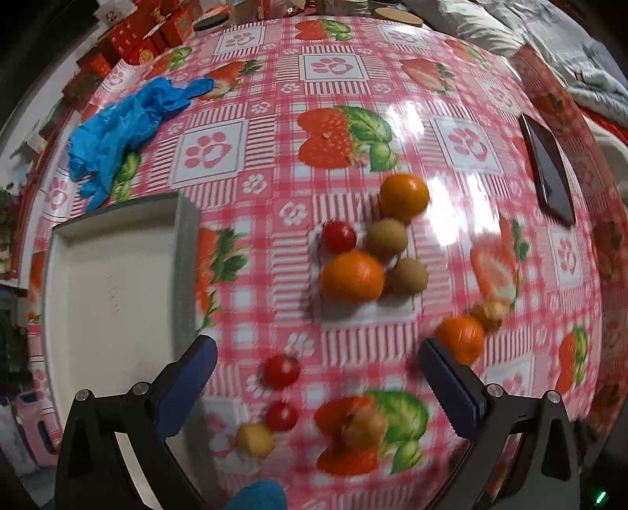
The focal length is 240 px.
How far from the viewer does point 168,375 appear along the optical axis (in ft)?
0.236

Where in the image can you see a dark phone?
(548, 169)

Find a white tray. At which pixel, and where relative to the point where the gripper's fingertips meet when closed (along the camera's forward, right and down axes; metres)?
[114, 298], offset (0.030, -0.181, -0.007)

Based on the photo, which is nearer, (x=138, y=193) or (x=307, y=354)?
(x=307, y=354)

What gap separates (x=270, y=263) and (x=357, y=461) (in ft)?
0.539

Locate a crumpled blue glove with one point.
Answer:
(122,122)

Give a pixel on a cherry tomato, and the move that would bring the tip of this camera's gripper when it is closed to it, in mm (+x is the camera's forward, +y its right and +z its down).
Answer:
(338,236), offset (21, 14, -55)

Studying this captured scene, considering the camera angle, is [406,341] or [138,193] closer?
[406,341]

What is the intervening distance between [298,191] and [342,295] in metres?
0.089

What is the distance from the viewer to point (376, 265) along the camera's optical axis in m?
0.136

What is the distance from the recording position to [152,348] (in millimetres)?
153

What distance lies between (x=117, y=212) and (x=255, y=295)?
142mm

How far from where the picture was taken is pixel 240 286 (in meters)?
0.165

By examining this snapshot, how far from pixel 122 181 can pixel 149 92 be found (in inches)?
4.56

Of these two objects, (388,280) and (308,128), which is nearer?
(388,280)

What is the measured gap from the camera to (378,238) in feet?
0.495

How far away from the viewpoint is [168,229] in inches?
6.70

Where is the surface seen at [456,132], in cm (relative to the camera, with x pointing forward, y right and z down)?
(18.9, 14.3, -13.8)

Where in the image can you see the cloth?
[275, 165]

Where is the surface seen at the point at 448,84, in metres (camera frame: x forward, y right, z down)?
(0.206, 0.167, -0.233)

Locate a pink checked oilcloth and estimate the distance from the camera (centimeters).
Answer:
[275,204], 17.6 centimeters

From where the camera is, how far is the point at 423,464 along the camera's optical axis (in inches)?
5.30

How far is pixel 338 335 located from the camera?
158mm
